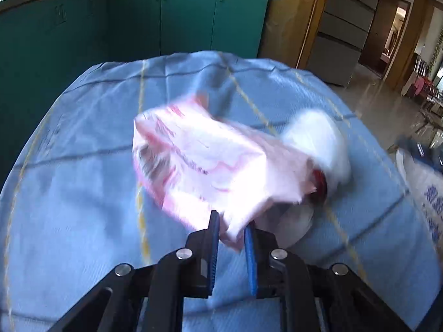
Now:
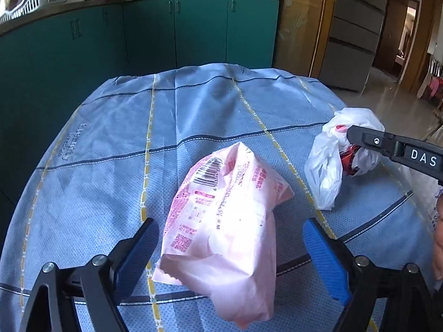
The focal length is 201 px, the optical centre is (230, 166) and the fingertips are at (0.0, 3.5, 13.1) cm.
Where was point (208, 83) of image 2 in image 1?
[202, 72]
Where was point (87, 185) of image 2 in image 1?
[72, 185]
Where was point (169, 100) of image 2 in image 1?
[160, 89]
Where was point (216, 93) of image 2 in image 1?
[211, 82]
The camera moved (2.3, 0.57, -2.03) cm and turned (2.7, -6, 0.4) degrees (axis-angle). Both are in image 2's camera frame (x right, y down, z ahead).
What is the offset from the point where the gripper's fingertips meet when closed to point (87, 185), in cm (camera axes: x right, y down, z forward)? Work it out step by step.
Same point in image 1: (72, 185)
Lens distortion: too large to triangulate
Estimated depth ~ 17.7 cm
Right of the camera ~ -15.4 cm
Down from the camera ~ 2.0 cm
From the fingertips = (right, down, depth) - fingertips = (-15.4, 2.0, 17.7) - (0.0, 3.5, 13.1) = (-15.4, -1.5, 4.6) cm
Between the fingers? no
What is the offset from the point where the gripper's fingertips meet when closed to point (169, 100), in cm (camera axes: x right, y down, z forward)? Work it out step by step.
Same point in image 1: (160, 89)
Lens distortion: too large to triangulate
Estimated depth ~ 30.1 cm
Right of the camera ~ -9.8 cm
Down from the camera ~ -10.7 cm
From the fingertips = (right, down, depth) - fingertips = (-9.8, -10.7, 30.1) - (0.0, 3.5, 13.1) = (-9.8, -14.2, 17.0) cm
Between the fingers? no
